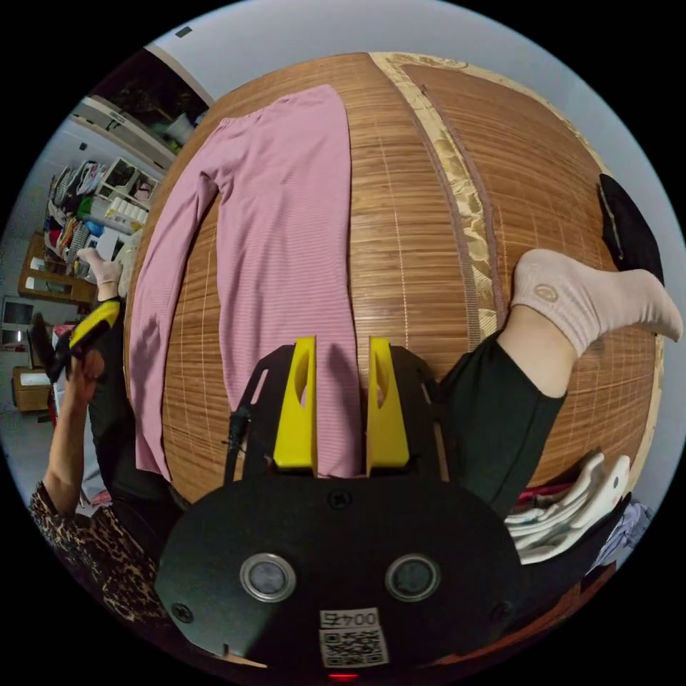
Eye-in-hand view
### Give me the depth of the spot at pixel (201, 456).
30.8 cm

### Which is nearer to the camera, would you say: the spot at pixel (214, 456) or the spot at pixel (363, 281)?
the spot at pixel (363, 281)

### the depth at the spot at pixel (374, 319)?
23.7 cm

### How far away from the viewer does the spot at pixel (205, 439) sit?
30.3 cm

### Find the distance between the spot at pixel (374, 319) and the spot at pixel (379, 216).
14.5 cm

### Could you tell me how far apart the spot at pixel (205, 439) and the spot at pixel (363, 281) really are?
38.7 cm

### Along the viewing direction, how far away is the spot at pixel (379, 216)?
23.5 cm

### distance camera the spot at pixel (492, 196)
20.0 cm

